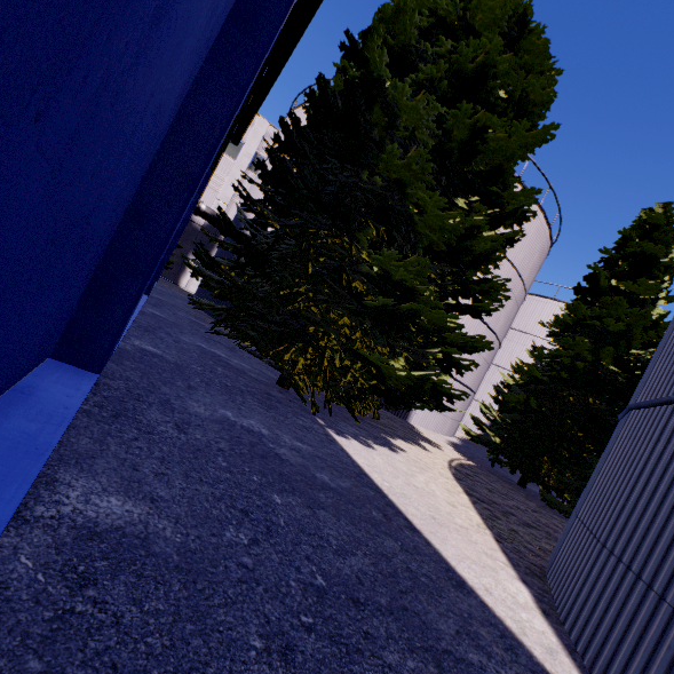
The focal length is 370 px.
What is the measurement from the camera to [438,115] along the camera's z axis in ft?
26.1

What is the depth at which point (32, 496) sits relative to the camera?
2075 mm

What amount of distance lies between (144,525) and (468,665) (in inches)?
96.3

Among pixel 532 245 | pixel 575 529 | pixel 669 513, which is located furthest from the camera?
pixel 532 245

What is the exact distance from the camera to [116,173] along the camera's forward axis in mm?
2776

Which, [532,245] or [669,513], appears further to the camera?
[532,245]

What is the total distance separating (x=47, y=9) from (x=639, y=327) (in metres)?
16.8

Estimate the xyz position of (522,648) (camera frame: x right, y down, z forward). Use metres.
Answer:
(1.59, 2.69, 3.14)

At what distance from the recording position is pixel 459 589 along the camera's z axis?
359 centimetres

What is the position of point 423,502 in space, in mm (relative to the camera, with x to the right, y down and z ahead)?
(1375, 2643, 5798)

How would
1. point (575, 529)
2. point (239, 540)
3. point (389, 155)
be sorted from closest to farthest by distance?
point (239, 540), point (575, 529), point (389, 155)

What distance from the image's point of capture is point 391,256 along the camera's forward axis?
21.8 ft

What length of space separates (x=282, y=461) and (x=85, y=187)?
3.44 m

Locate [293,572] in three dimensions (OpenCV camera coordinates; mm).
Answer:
(-313, 1684, 2581)

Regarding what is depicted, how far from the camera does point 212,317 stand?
1779cm

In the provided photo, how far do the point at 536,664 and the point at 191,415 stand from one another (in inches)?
161

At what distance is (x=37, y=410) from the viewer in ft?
9.30

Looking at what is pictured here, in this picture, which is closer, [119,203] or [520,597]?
[119,203]

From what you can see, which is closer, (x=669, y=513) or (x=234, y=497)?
(x=234, y=497)

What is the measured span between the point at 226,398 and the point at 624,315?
14.2 meters

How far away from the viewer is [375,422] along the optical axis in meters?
11.5

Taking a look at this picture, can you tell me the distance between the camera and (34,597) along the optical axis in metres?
1.56

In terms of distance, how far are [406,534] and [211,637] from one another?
295 centimetres
